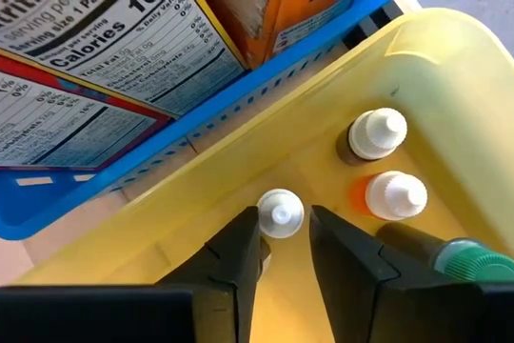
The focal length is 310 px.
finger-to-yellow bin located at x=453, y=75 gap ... 7.0 cm.
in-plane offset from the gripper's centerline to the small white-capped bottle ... 0.4 cm left, 0.6 cm up.
